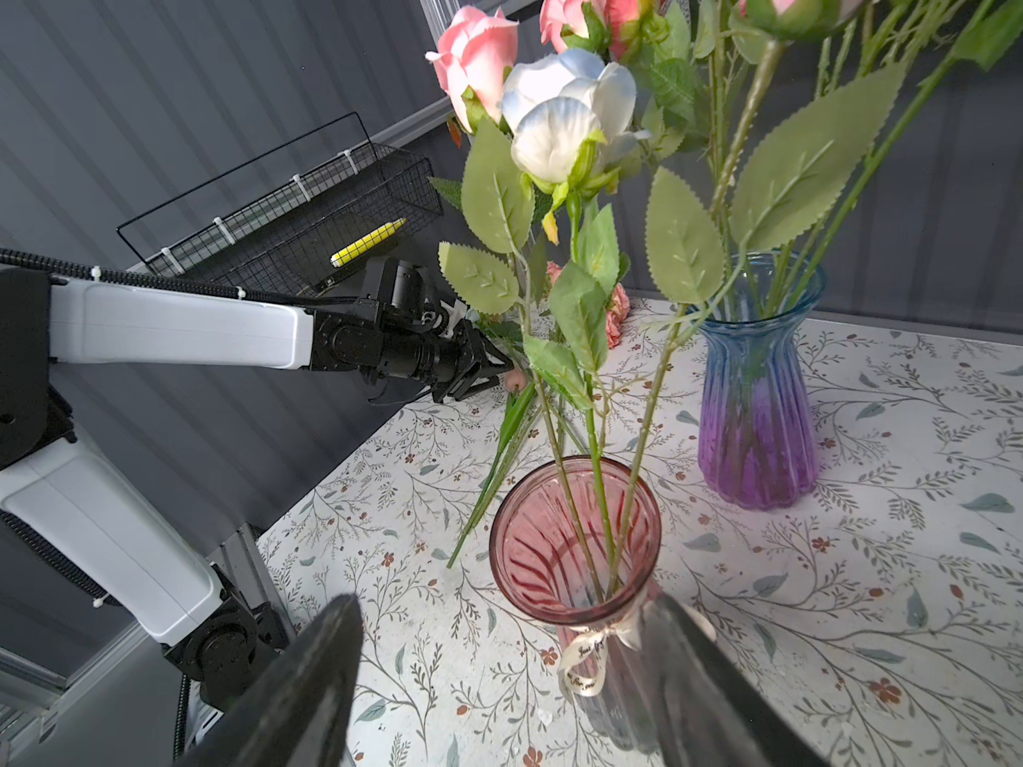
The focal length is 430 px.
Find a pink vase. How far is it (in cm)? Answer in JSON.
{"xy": [540, 565], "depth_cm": 27.4}
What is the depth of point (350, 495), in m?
0.673
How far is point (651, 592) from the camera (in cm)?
26.5
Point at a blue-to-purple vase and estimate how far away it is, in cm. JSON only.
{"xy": [757, 435], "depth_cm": 37.0}
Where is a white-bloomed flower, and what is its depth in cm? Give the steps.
Location: (570, 97)
Endpoints: (512, 130), (635, 97)
Span in the image = sqrt((635 - 512)**2 + (130 - 97)**2) = 127 px
Physical span ~ 6.5 cm
Distance = focal length * physical span / span in the image = 430 * 6.5 / 127 = 22.0 cm
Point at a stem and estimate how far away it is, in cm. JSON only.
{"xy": [766, 68], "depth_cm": 16.1}
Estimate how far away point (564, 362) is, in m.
0.240
